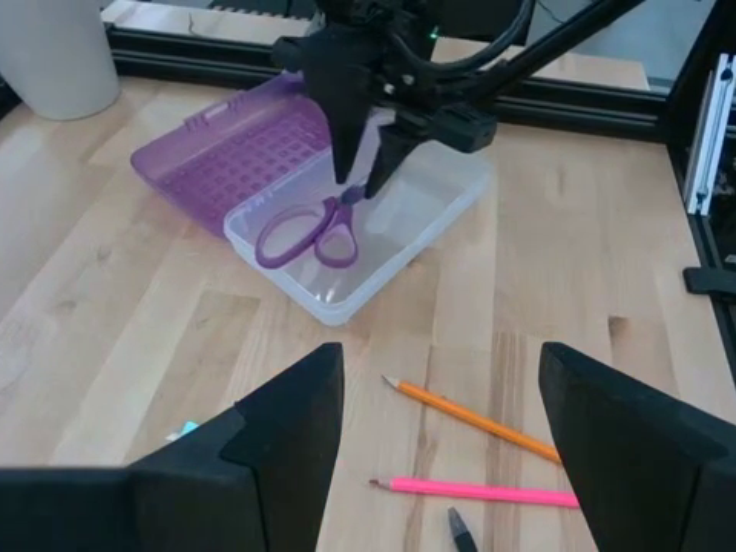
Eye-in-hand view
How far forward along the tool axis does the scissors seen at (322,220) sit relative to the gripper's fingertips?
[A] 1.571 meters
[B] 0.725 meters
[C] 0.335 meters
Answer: C
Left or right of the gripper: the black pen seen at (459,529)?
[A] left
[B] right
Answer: B
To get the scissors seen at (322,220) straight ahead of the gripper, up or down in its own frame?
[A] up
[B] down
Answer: B
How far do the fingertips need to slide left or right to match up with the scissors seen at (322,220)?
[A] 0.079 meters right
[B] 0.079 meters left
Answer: B
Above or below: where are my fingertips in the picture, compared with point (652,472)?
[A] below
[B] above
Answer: B
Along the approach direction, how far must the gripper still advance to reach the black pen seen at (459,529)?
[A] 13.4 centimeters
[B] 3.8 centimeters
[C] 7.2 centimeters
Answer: A
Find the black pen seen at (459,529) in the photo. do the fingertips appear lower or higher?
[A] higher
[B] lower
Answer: A
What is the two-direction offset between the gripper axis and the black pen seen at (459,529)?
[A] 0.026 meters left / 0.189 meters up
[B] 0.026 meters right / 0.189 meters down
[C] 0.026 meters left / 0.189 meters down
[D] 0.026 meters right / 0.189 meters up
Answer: B
